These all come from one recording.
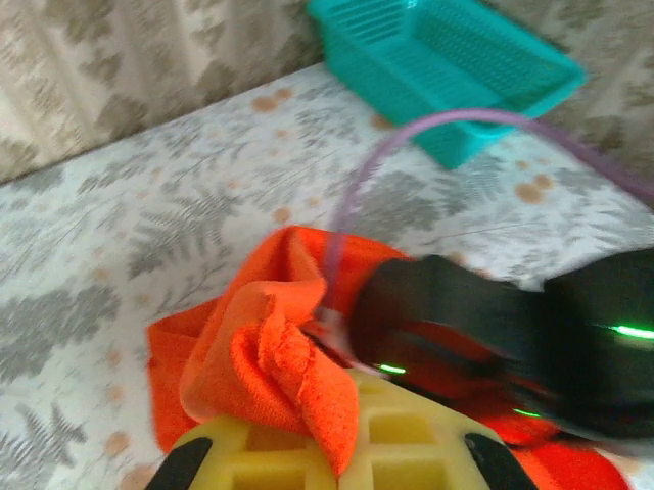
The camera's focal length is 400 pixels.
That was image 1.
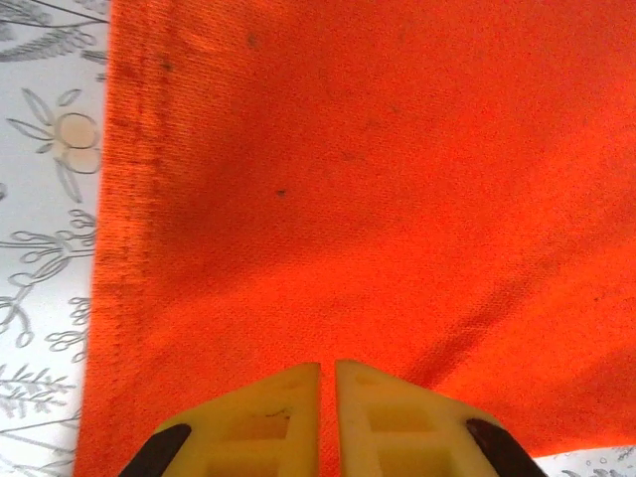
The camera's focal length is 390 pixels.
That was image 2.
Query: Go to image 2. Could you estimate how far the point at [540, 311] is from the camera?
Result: 18.5 cm.
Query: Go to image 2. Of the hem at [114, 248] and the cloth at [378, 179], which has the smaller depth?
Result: The hem.
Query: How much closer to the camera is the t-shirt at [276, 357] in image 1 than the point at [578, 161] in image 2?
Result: 10.3 cm.
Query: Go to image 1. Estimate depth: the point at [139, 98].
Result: 51.9 cm.
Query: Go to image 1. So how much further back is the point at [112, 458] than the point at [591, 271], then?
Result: 14.8 cm.
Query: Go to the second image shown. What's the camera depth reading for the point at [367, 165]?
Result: 14.2 cm.
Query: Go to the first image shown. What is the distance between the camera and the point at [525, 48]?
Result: 60.2 cm.
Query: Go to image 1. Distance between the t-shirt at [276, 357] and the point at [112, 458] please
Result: 35.8 cm.
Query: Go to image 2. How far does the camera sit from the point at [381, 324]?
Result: 15.9 cm.
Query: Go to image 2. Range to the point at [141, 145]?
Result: 11.5 cm.
